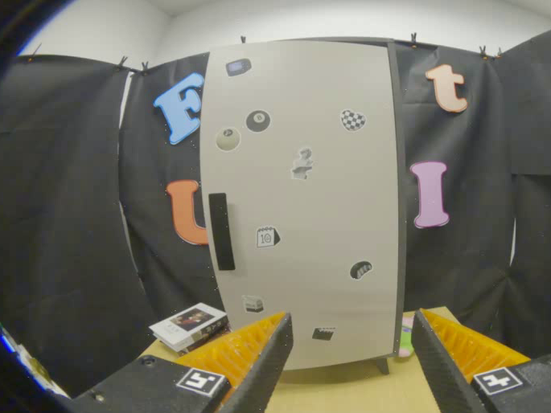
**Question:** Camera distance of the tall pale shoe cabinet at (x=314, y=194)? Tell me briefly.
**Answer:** 48.0 cm, roughly.

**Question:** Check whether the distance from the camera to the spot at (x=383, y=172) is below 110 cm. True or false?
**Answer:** true

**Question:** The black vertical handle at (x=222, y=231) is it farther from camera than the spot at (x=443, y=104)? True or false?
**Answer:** false

